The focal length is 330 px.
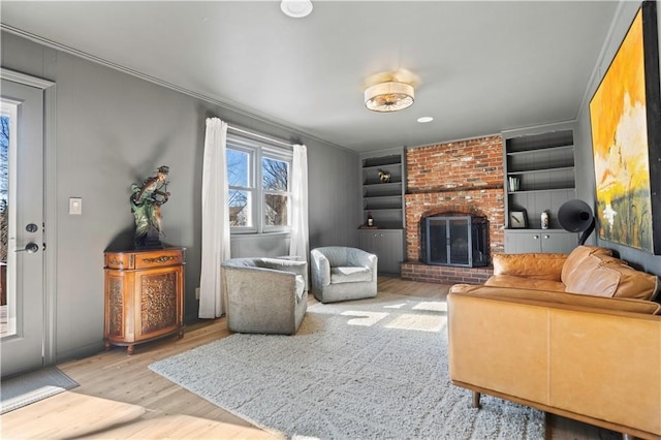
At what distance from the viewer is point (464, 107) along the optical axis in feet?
13.1

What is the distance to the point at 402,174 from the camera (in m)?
6.04

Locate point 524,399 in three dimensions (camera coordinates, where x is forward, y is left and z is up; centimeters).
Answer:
(156, -92, -85)

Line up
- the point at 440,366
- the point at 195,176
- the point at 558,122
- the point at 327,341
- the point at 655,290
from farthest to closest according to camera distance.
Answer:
the point at 558,122, the point at 195,176, the point at 327,341, the point at 440,366, the point at 655,290

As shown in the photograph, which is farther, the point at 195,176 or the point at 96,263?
the point at 195,176

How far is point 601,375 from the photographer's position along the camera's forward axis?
4.51ft

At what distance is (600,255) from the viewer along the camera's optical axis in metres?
2.42

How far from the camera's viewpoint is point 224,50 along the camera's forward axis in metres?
2.58

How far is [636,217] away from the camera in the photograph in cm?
188

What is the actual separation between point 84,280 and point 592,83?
16.1ft

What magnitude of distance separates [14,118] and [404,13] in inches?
110

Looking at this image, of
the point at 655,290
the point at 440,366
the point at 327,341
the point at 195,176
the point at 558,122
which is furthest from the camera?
the point at 558,122

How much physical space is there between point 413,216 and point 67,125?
195 inches

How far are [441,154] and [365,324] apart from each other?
3.71m

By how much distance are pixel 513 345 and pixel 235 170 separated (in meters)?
3.43

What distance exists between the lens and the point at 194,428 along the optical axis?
165 cm

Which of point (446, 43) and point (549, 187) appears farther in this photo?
point (549, 187)

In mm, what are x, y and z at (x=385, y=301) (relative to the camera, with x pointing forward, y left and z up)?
(4184, -706, -1035)

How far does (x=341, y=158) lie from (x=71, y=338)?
4555 millimetres

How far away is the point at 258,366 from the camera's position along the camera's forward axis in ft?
7.67

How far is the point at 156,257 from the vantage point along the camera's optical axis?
8.77 ft

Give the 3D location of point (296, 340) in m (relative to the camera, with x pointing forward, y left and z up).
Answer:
(2.83, 0.29, -1.04)

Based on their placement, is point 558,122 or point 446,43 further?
point 558,122
